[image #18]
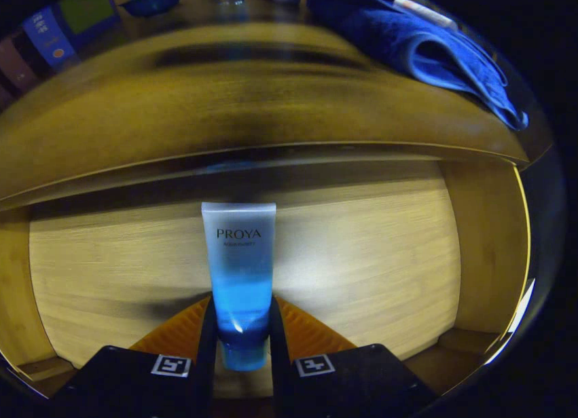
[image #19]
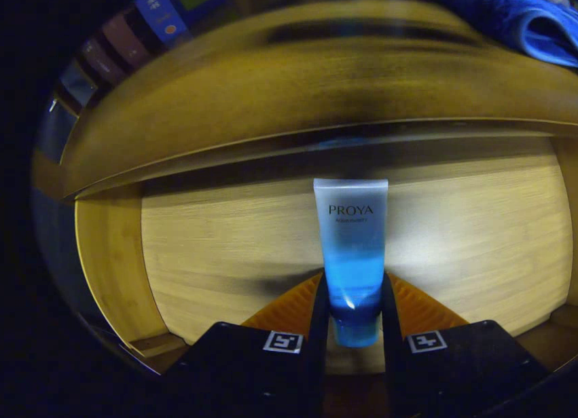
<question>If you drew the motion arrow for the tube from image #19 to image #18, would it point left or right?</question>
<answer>left</answer>
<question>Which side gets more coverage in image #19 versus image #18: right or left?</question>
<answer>left</answer>
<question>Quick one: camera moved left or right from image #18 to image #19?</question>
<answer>left</answer>
